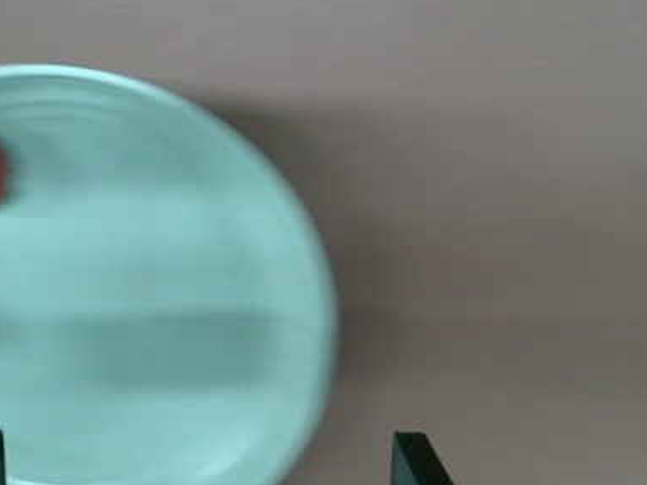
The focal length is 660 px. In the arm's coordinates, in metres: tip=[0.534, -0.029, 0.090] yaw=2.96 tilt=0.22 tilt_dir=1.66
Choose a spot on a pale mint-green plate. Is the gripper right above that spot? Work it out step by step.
Pale mint-green plate: pixel (141, 301)
Going straight down, the gripper lands at: (200, 291)
Error right in the picture ≈ -0.023 m
Error up in the picture ≈ -0.004 m
Picture right, in the arm's axes = (cos(yaw), sin(yaw)) = (cos(2.96), sin(2.96)) = (-0.984, 0.181)
Picture up, in the arm's axes = (-sin(yaw), cos(yaw)) = (-0.181, -0.984)
Move = error right * picture right + error up * picture up = -0.023 * (-0.984, 0.181) + (-0.004) * (-0.181, -0.984) = (0.023, 0.000) m
New position = tip + move = (0.534, -0.029) + (0.023, 0.000) = (0.557, -0.029) m
Distance to move = sqrt(0.023^2 + 0.000^2) = 0.023 m
Lined up (within 0.02 m)? 0.023 >= 0.02, so no
